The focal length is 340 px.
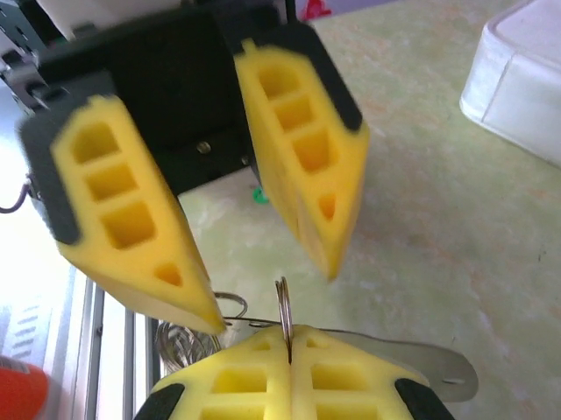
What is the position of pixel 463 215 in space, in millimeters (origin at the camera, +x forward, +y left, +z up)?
(325, -173, -5)

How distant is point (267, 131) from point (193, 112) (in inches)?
1.91

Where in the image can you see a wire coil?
(178,344)

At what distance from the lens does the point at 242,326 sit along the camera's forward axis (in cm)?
28.5

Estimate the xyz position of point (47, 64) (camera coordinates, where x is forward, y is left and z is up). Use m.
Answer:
(0.095, 0.066, 0.041)

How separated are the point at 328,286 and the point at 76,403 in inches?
8.74

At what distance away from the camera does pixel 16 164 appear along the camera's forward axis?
1.491ft

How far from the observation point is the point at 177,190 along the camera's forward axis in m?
0.143

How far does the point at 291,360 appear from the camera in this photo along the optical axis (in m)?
0.072

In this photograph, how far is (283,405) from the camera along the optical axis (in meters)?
0.058

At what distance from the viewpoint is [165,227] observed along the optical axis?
0.257 ft

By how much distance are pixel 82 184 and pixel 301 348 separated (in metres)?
0.064

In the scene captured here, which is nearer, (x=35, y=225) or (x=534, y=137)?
(x=534, y=137)

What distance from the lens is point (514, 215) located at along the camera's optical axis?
319mm

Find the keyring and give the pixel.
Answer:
(283,309)

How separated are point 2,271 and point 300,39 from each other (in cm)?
40.6

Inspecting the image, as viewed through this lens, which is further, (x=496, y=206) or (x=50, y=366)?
(x=496, y=206)

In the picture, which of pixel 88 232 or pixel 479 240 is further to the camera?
pixel 479 240

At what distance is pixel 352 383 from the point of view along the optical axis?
7.2cm
